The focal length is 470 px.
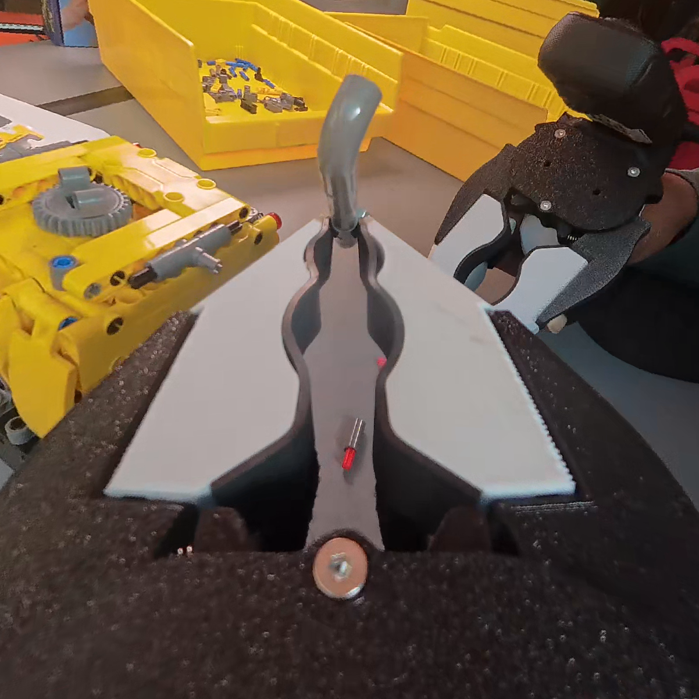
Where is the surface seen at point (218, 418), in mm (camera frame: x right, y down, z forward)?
(-21, 10, 77)

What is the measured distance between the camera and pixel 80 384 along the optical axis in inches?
5.40

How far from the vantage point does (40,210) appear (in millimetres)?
143

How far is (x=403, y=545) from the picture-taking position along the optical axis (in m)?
0.212

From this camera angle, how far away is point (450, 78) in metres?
0.412

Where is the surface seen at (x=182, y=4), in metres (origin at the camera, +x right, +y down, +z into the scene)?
(-0.197, -0.409, 0.489)

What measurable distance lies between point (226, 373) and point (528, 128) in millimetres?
412

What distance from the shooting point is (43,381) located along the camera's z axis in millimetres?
136

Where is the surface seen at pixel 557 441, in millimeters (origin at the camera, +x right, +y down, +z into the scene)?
(31, 13, 74)

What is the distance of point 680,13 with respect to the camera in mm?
3736

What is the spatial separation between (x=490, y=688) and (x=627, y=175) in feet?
0.806

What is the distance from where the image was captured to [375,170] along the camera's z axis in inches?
17.65

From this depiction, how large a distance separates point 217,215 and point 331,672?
145mm

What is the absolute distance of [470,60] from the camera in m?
0.574

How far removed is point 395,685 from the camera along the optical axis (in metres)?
0.050

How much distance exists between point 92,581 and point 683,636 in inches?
2.59

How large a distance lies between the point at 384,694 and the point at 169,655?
21 mm
